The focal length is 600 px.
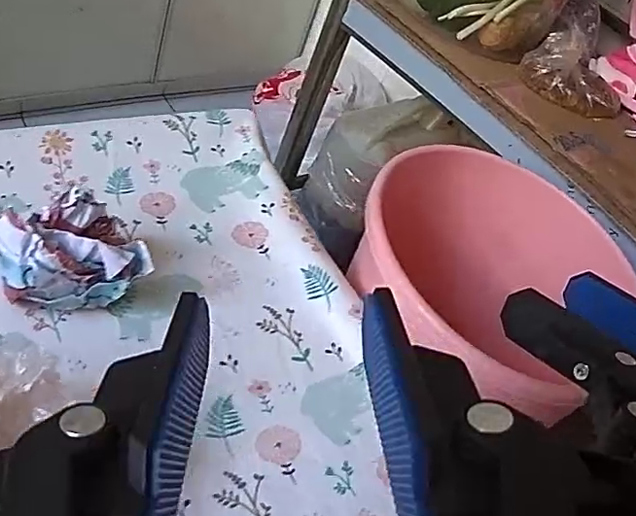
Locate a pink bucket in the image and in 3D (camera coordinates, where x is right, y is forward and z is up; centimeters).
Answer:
[474, 266], at (13.8, 52.3, -1.0)

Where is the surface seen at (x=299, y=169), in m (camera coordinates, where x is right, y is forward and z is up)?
(-0.027, 0.861, 0.127)

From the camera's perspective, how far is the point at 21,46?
3.079 feet

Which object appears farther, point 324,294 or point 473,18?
point 473,18

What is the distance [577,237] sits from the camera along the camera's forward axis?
1.531 feet

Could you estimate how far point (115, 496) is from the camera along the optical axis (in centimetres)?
7.4

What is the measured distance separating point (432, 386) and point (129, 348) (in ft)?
0.759

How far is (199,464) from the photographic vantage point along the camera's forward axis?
267 mm

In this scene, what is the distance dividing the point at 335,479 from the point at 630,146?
49.8 cm

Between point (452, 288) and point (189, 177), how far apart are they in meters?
0.266

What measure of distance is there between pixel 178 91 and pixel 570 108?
89.5cm

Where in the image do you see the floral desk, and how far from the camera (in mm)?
[294, 480], 276 mm

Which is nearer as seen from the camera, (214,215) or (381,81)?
(214,215)

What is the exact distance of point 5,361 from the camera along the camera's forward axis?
206 mm

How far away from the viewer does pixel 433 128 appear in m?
0.779

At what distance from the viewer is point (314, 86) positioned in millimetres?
768

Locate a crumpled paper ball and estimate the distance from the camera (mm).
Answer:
(70, 252), 268 mm

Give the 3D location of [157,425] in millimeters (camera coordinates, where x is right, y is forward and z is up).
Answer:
(-23, 85, -26)

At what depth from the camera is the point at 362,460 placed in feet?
0.964

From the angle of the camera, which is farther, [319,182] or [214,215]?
[319,182]
